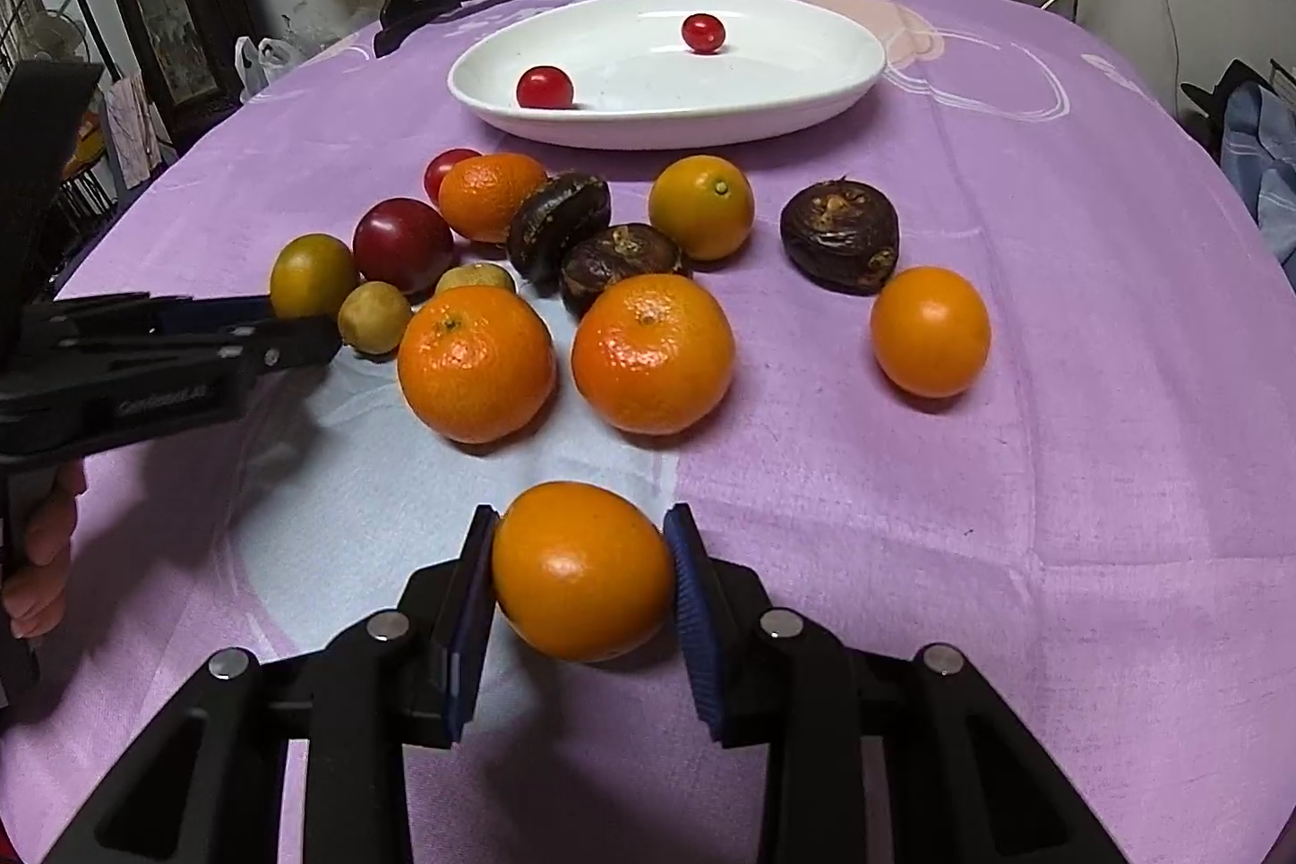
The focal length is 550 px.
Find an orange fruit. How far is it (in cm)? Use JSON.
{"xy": [581, 566], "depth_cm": 9.4}
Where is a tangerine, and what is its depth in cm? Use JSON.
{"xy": [476, 356], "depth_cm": 14.2}
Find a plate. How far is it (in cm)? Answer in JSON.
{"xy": [795, 65], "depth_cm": 28.5}
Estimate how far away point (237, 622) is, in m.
0.134
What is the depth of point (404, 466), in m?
0.162
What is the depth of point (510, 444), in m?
0.161
